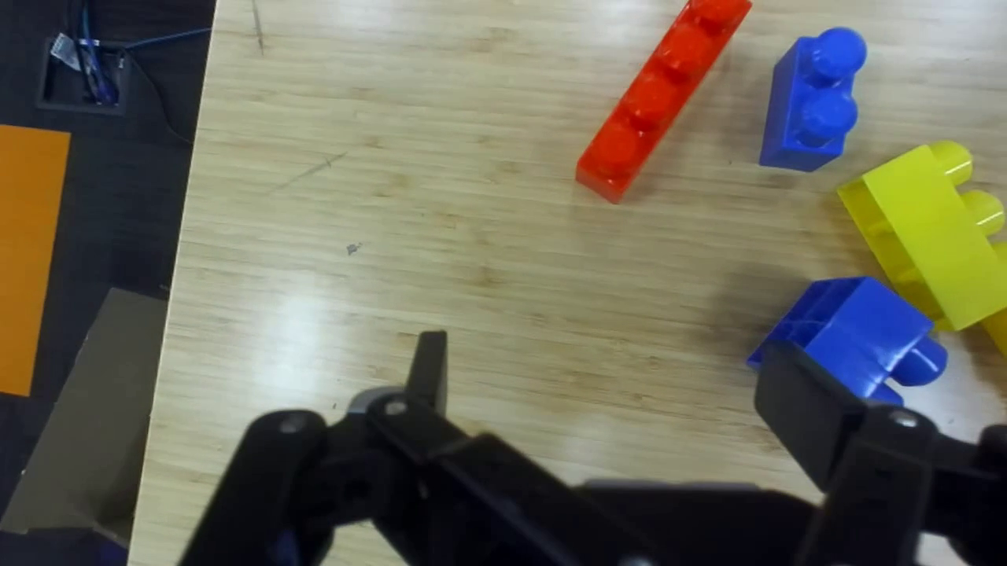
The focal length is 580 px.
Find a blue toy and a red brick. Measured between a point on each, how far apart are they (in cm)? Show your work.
Blue toy: pixel (794, 109), depth ≈ 30.8 cm
Red brick: pixel (652, 103), depth ≈ 30.7 cm
Offset across the image ≈ 7.6 cm
Depth offset = 30.8 − 30.7 = 0.1 cm
Distance = √(offset across the image² + depth offset²) = √(7.6² + 0.1²) = 7.6 cm
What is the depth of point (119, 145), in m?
1.282
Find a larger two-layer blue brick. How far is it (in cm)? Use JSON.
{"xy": [865, 329], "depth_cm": 27.7}
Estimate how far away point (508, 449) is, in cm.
9.5
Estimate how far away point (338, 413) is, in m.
0.373
